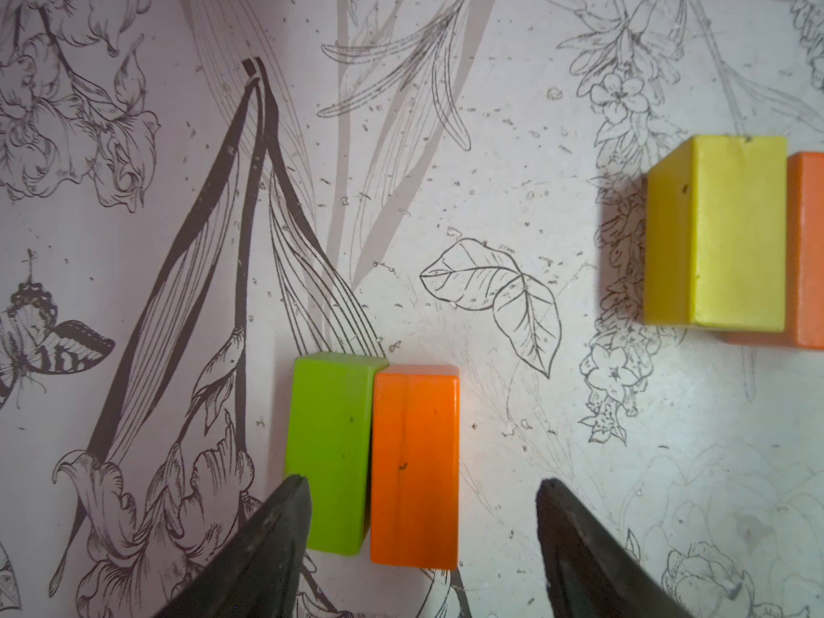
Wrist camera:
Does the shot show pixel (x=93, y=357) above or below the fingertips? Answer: above
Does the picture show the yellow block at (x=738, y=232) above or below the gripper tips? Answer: above
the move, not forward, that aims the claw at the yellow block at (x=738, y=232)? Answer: right by 10.1 centimetres; up by 5.5 centimetres
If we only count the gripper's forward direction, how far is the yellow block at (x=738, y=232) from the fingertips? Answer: 4.7 centimetres
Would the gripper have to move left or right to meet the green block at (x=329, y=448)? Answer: left
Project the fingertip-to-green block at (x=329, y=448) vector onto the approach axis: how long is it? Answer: 2.5 centimetres
